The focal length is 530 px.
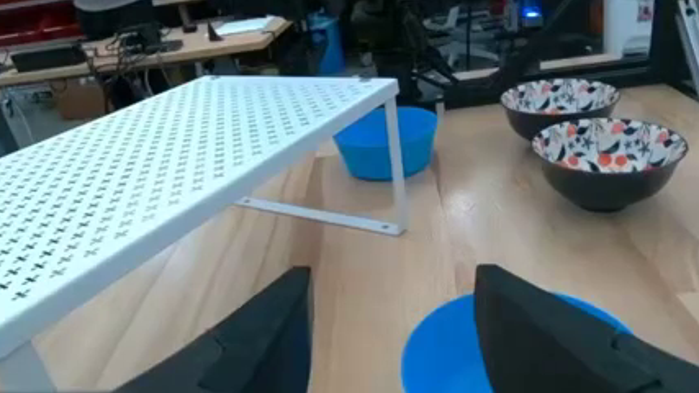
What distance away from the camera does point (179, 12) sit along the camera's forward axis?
3.094m

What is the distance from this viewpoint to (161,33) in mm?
2062

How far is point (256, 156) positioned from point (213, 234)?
23.1 cm

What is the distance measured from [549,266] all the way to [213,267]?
278mm

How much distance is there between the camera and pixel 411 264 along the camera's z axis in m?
0.427

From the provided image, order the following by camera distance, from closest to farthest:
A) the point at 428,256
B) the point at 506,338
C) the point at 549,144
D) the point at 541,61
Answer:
the point at 506,338 → the point at 428,256 → the point at 549,144 → the point at 541,61

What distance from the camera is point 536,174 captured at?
0.534m

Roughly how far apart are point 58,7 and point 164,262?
10.985ft

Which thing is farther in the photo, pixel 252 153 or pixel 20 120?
pixel 20 120

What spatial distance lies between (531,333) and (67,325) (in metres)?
0.429

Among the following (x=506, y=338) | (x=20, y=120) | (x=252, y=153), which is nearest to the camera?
(x=506, y=338)

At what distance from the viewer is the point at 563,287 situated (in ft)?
1.225

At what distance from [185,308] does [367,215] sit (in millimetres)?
185

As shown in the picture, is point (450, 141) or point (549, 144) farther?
point (450, 141)

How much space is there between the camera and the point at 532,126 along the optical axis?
1.742 ft

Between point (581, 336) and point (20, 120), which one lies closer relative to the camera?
point (581, 336)

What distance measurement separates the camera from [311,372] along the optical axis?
0.336 m

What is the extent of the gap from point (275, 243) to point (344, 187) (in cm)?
11.5

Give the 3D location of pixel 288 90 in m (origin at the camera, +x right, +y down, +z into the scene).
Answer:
(-0.049, -0.085, 0.431)

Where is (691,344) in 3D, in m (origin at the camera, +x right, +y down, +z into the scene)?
(0.204, 0.088, 0.312)

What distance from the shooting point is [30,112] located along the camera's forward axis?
3149 mm

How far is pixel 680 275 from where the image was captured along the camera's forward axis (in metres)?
0.366

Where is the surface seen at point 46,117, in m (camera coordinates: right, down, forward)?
(-1.791, -0.470, 3.122)
